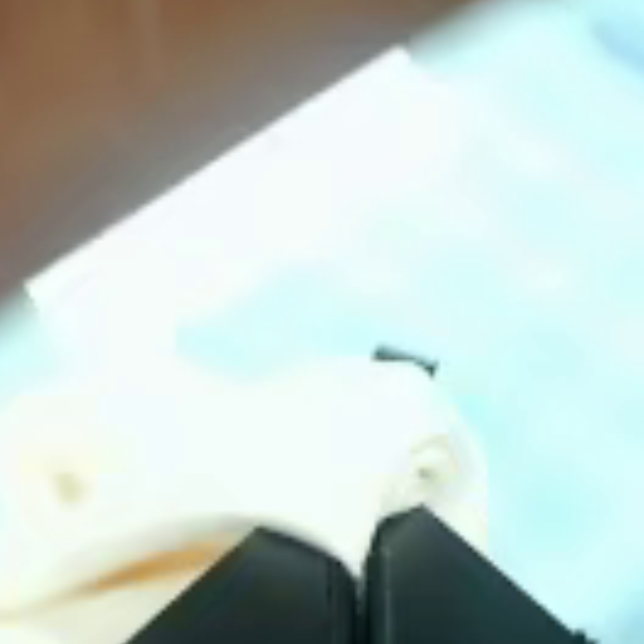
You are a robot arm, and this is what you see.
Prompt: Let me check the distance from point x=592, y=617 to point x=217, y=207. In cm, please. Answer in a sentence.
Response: distance from point x=592, y=617 to point x=217, y=207 is roughly 32.6 centimetres

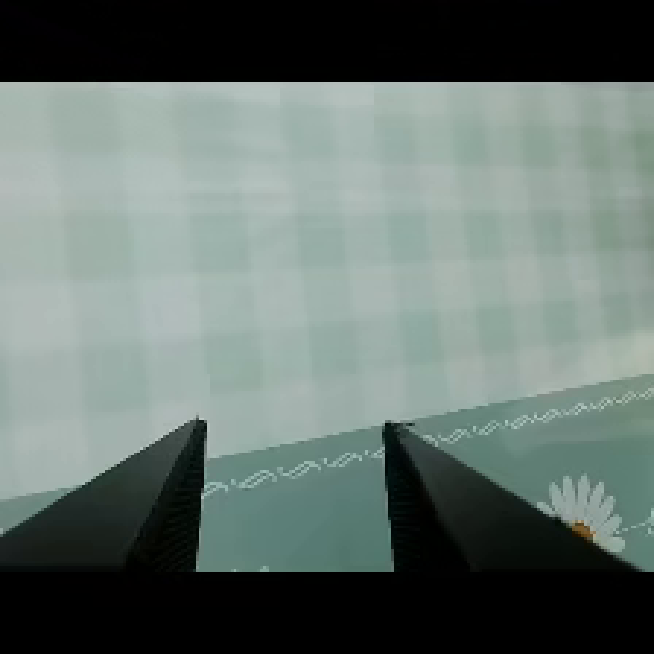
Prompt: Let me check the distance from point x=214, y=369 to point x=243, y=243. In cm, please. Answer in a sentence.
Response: distance from point x=214, y=369 to point x=243, y=243 is roughly 8.6 centimetres

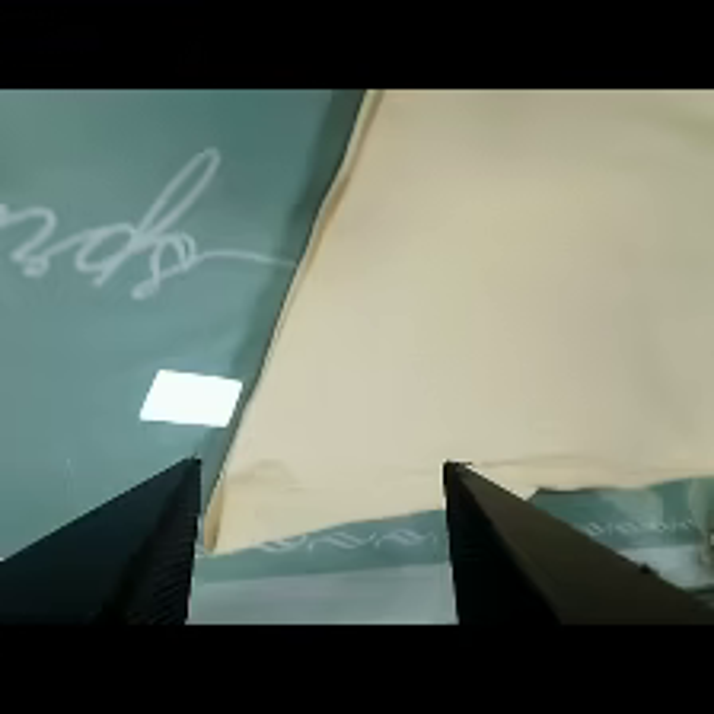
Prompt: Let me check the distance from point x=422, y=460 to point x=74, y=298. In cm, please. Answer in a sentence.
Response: distance from point x=422, y=460 to point x=74, y=298 is roughly 15.8 centimetres

